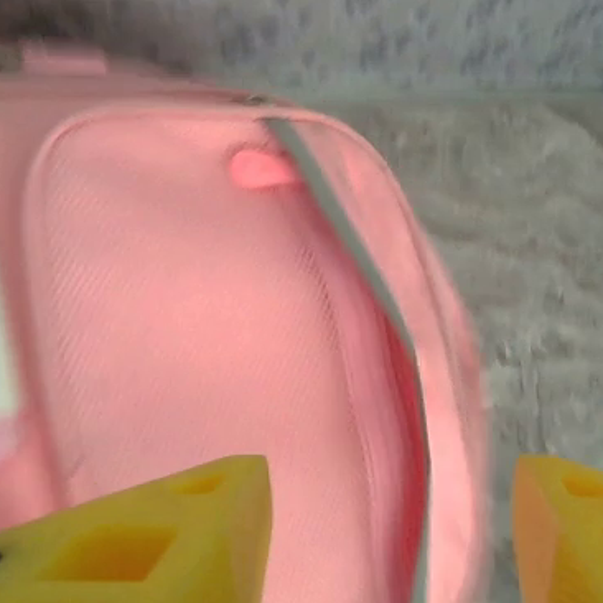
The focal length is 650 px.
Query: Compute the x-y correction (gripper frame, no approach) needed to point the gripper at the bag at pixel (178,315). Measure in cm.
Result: 7.3 cm to the left; 4.6 cm down
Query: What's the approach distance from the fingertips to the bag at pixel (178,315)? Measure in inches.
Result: about 4.8 in
